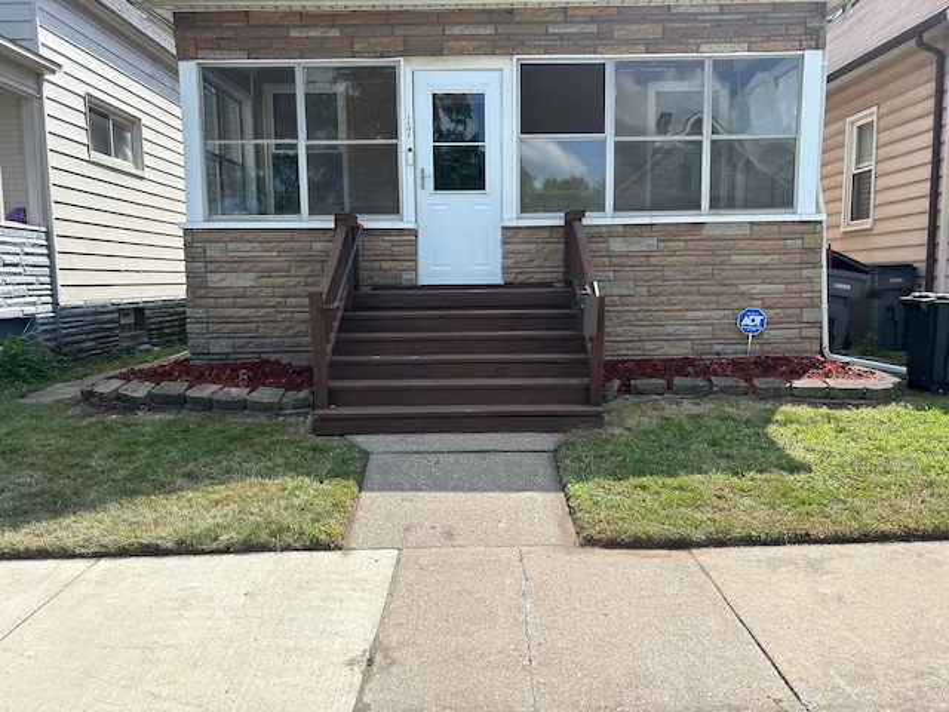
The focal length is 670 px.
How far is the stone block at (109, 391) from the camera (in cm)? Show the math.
Opposite edges: (92, 394), (127, 382)
True size ≈ 33.8 cm
Size in the image = √((127 - 92)² + (394 - 382)²) = 37 px
Distance from the camera = focal length × true size / size in the image = 670 × 33.8 / 37 = 612.1 cm
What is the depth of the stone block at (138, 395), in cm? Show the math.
Opposite edges: (116, 399), (155, 384)
True size ≈ 37.8 cm
Size in the image = √((155 - 116)² + (399 - 384)²) = 42 px
Distance from the camera = focal length × true size / size in the image = 670 × 37.8 / 42 = 603.0 cm
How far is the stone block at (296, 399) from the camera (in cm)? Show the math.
Opposite edges: (280, 403), (313, 398)
True size ≈ 28.4 cm
Size in the image = √((313 - 280)² + (403 - 398)²) = 33 px
Distance from the camera = focal length × true size / size in the image = 670 × 28.4 / 33 = 576.6 cm
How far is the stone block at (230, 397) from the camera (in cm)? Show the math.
Opposite edges: (212, 397), (246, 399)
True size ≈ 30.2 cm
Size in the image = √((246 - 212)² + (399 - 397)²) = 34 px
Distance from the camera = focal length × true size / size in the image = 670 × 30.2 / 34 = 595.1 cm
